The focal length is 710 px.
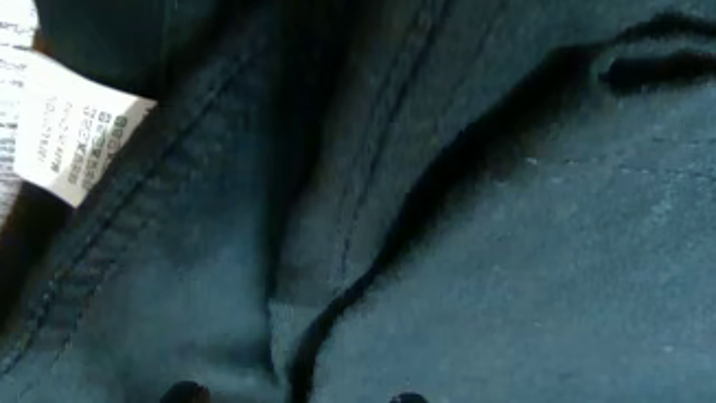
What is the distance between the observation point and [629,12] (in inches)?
4.00

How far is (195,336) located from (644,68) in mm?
93

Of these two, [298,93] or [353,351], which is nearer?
[298,93]

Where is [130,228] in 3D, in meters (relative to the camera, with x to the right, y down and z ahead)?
(-0.036, 0.004, 0.109)

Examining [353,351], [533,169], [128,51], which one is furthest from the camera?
[353,351]

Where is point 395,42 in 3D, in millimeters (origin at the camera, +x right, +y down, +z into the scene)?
(5, -21, 93)

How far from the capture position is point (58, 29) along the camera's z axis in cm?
9.6

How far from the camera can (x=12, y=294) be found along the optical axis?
0.441 ft

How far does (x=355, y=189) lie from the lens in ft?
0.36

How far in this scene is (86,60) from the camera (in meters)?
0.10

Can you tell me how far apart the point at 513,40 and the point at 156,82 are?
0.166 feet

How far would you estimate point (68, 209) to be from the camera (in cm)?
12.3

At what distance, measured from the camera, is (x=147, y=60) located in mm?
98

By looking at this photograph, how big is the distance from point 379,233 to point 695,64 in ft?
0.18

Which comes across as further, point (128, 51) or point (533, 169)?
point (533, 169)

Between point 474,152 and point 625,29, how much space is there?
2.8 centimetres

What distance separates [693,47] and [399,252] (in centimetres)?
5.7

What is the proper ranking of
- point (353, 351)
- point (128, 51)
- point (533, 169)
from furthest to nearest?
point (353, 351)
point (533, 169)
point (128, 51)

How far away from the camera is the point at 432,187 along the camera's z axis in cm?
11.8

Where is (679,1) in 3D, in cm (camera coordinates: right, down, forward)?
(4.6, -2.9, 10.4)

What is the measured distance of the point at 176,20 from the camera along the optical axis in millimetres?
94

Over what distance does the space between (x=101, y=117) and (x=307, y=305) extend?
0.05m
